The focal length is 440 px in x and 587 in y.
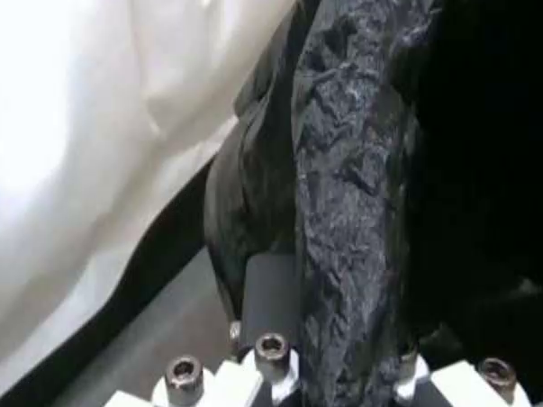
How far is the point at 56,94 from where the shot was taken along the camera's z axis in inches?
8.42

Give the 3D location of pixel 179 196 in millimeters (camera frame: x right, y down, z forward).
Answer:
(-78, -4, 375)

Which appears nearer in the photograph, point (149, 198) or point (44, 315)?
point (44, 315)

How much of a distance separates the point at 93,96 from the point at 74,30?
0.085 feet

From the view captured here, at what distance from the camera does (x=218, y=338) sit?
436 millimetres

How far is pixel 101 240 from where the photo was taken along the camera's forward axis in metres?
0.263

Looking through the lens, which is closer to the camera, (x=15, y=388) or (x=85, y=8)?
(x=85, y=8)

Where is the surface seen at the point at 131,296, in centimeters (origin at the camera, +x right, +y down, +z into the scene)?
(-11.8, 6.0, 37.1)

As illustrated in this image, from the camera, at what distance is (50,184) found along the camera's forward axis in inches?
8.57

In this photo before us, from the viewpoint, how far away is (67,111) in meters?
0.220

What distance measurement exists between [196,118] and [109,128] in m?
0.083

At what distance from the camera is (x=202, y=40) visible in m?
0.293

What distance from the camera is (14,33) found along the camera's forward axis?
7.70 inches

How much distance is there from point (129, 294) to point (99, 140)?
0.509ft

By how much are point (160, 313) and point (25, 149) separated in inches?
8.19

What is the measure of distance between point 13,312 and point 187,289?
0.646ft

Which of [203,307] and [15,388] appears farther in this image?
[203,307]

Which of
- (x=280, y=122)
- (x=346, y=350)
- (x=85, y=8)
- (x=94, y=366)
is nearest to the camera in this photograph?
(x=346, y=350)

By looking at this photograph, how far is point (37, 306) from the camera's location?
9.14 inches

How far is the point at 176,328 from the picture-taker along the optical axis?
15.54 inches

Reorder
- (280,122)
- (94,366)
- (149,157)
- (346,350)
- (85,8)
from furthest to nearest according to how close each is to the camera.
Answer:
(94,366)
(149,157)
(85,8)
(280,122)
(346,350)

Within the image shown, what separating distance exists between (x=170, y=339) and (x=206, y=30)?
0.208 meters

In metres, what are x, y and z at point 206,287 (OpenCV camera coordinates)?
(-0.061, 0.060, 0.416)
